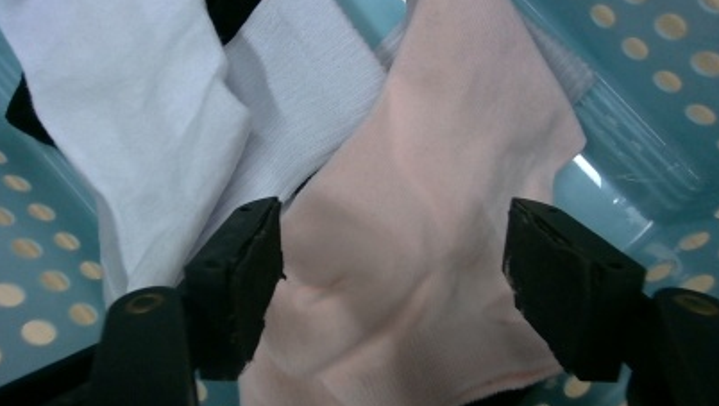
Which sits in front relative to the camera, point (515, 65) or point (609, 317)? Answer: In the depth comparison of point (515, 65) and point (609, 317), the closer one is point (609, 317).
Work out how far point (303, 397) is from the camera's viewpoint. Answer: Seen from the camera, point (303, 397) lies at a depth of 13 cm.
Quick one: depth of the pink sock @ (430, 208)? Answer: The depth at the pink sock @ (430, 208) is 13 cm.
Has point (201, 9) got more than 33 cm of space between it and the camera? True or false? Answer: False
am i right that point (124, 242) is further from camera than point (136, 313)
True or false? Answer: True
